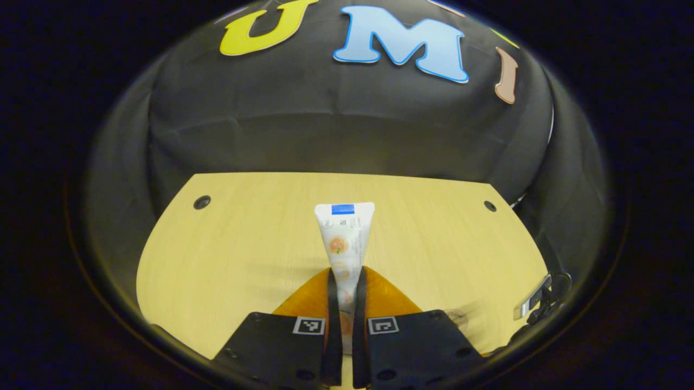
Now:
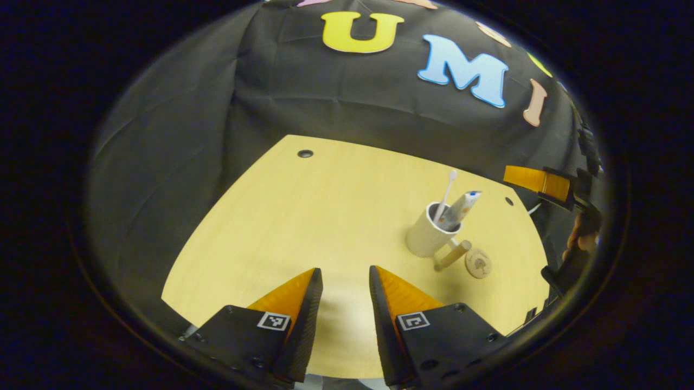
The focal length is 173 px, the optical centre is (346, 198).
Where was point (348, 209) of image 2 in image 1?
[235, 289]
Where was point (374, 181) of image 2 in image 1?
[275, 232]
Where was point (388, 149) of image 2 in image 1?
[309, 169]
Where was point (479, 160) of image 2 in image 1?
[441, 160]
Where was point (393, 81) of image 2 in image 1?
[299, 75]
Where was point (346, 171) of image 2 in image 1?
[240, 222]
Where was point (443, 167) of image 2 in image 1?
[390, 179]
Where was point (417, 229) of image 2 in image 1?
hidden
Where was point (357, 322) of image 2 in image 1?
out of view
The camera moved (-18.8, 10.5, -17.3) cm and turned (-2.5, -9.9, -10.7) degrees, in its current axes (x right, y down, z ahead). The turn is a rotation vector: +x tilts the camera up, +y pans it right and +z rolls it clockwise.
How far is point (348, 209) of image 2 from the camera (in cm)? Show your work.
Match in image 1: (235, 289)
Lens distortion: too large to triangulate
Depth by eye ≈ 43.0 cm
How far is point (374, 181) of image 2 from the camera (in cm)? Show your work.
Match in image 1: (275, 232)
Lens distortion: too large to triangulate
Depth by eye ≈ 53.5 cm
